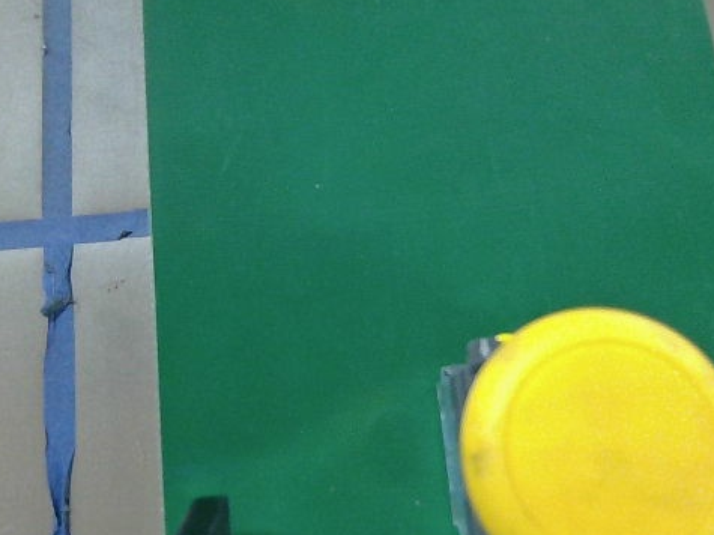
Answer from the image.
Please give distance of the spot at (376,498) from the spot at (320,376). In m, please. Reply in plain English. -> Straight-line distance, the spot at (376,498) to the spot at (320,376): 0.030 metres.
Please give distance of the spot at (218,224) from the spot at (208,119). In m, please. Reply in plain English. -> Straight-line distance, the spot at (218,224) to the spot at (208,119): 0.027 metres.
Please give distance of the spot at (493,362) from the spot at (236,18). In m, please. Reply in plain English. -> Straight-line distance, the spot at (493,362) to the spot at (236,18): 0.114 metres.
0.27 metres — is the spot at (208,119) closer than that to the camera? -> yes
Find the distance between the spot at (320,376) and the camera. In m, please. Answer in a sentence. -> From the viewpoint of this photo, the spot at (320,376) is 0.162 metres away.
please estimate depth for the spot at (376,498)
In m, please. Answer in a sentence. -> From where the picture was taken, the spot at (376,498) is about 0.156 metres away.
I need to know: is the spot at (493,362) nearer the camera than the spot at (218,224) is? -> yes
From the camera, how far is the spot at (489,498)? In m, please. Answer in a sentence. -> The spot at (489,498) lies at roughly 0.113 metres from the camera.
